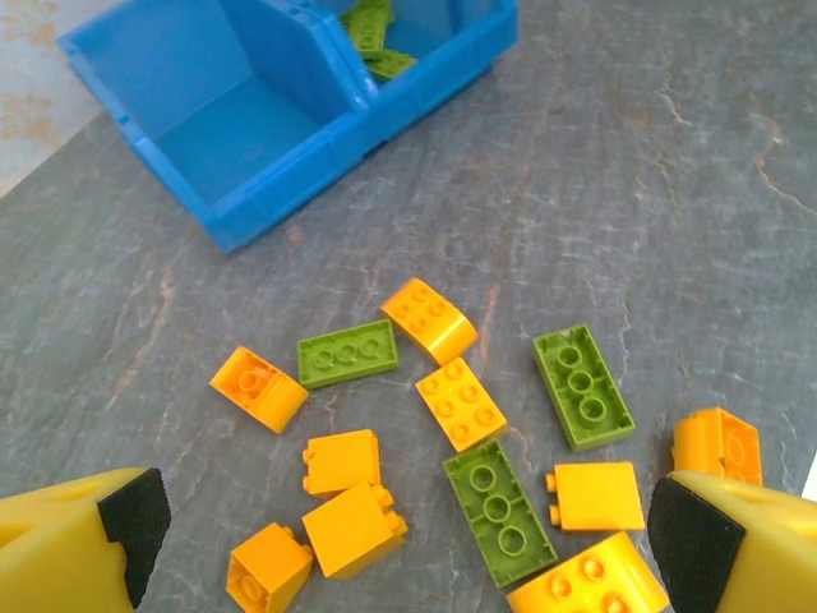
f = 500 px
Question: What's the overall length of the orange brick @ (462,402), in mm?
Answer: Somewhere around 48 millimeters.

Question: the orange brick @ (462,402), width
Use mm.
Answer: Looks like 32 millimeters.

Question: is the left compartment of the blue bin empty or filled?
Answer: empty

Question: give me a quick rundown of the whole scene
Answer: Orange and green toy building bricks are scattered on a dark grey, stone-look surface. A blue divided bin sits at the top left, with some green bricks in one compartment. Two yellow gripper fingers with black pads show at the bottom corners.

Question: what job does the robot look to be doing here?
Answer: sorting toy bricks into a bin

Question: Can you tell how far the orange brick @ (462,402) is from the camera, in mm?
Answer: Roughly 282 millimeters from the viewpoint.

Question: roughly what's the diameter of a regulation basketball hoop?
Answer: about 46 cm (18 in)

